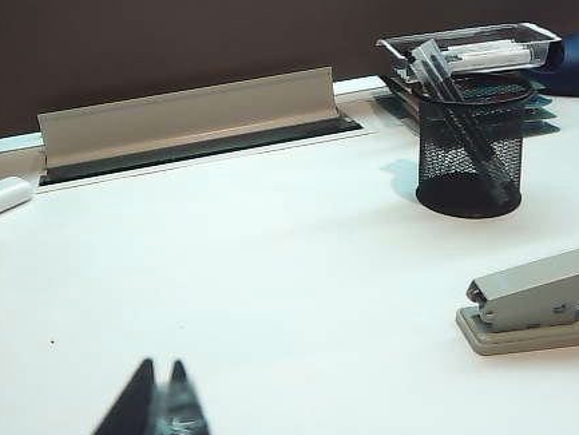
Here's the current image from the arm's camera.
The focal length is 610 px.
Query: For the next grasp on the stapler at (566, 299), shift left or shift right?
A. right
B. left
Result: A.
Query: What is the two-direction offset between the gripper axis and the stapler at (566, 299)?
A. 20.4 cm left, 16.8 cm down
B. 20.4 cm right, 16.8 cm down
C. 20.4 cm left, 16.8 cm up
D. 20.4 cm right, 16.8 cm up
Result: B.
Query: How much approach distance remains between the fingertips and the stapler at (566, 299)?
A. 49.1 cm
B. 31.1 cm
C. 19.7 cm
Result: C.
